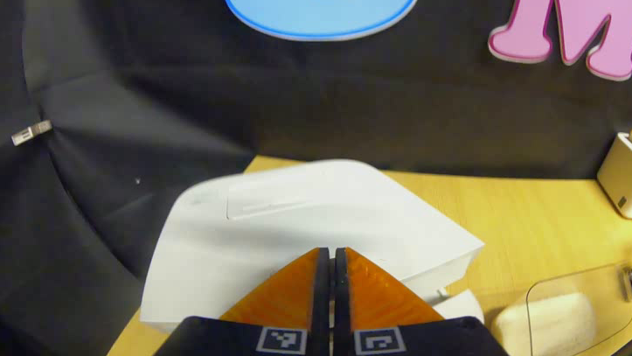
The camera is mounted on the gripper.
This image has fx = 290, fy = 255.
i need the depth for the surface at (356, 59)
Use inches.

Roughly 14.6 in

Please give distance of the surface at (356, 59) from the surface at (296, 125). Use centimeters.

Roughly 18.8 cm

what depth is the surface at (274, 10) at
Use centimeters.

Roughly 31.6 cm

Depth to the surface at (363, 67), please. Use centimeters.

Roughly 38.0 cm

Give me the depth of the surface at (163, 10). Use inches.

Roughly 13.1 in

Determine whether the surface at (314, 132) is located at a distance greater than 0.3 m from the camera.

Yes

